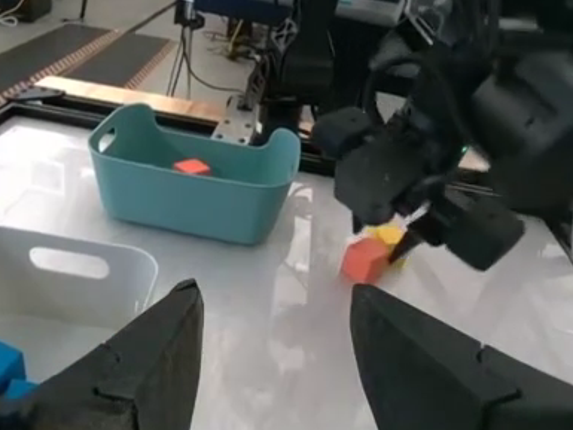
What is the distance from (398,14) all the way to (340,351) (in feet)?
2.55

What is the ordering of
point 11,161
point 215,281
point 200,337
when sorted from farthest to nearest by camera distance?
point 11,161 → point 215,281 → point 200,337

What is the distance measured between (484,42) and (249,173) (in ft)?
1.09

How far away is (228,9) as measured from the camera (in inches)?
40.76

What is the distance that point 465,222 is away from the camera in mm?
380

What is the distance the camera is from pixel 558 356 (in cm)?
46.2

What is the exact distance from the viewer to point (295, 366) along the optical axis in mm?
389

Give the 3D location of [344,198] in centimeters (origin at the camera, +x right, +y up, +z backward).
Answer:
(4.3, 1.2, -37.4)

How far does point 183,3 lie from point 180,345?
1.14m

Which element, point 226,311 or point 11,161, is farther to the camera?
point 11,161

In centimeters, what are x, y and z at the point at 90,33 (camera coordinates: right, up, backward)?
(-168.1, 155.1, -395.6)

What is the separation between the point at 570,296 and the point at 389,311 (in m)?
0.54

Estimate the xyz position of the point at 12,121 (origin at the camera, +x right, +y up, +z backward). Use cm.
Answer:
(-39.0, 13.4, -64.6)

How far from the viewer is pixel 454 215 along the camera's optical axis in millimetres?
385

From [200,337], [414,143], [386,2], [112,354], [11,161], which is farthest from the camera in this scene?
[386,2]

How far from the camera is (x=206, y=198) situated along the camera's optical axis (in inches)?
18.03

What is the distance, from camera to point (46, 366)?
13.05 inches

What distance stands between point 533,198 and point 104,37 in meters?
4.26

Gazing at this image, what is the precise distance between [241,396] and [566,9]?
32.7 cm

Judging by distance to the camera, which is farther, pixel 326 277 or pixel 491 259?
pixel 326 277

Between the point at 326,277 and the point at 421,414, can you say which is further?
the point at 326,277

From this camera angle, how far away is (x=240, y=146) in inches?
22.81

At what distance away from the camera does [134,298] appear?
1.146 feet
